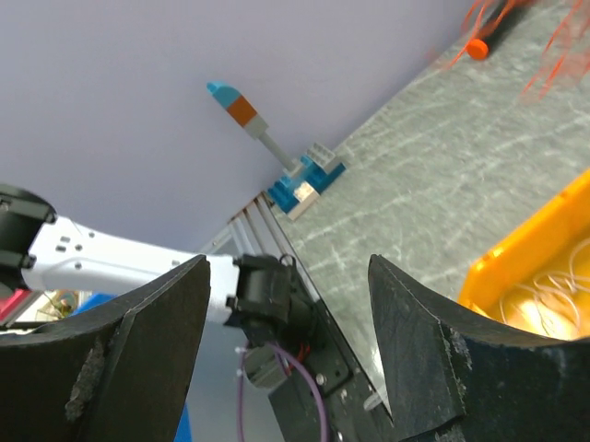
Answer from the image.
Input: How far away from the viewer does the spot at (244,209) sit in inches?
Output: 28.6 inches
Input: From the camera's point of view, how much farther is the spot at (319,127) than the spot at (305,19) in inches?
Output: 4.3 inches
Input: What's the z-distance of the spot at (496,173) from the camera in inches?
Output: 18.2 inches
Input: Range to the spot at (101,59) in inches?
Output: 19.2 inches
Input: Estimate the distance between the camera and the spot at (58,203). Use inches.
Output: 22.6 inches
